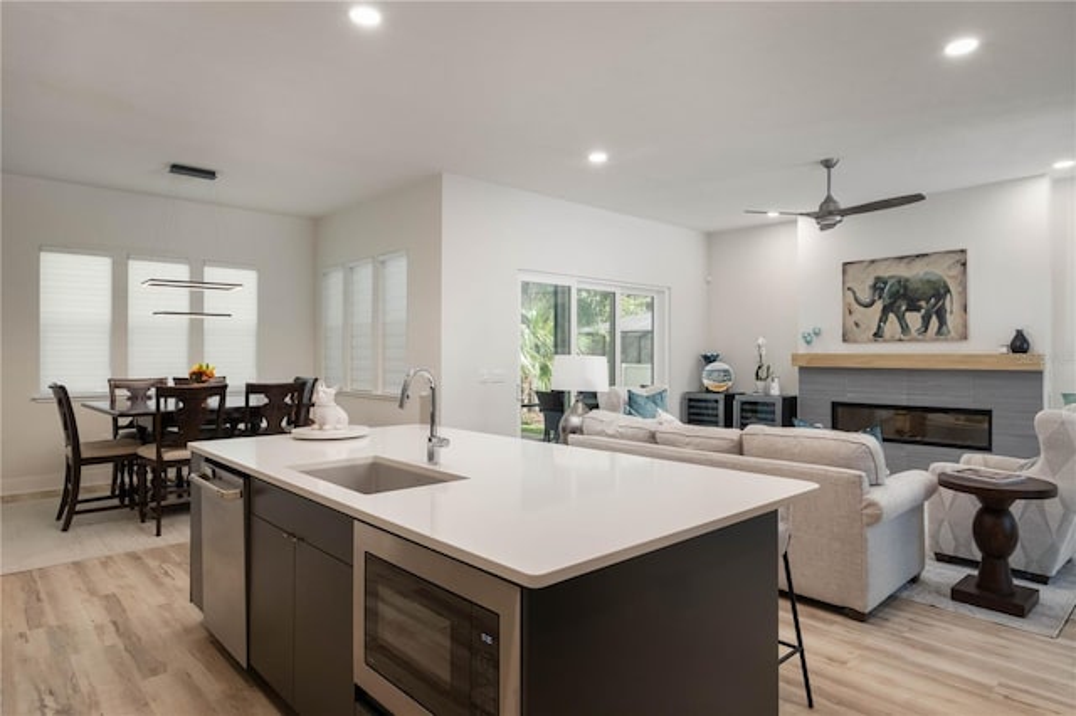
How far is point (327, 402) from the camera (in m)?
2.895
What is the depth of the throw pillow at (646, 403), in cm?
523.4
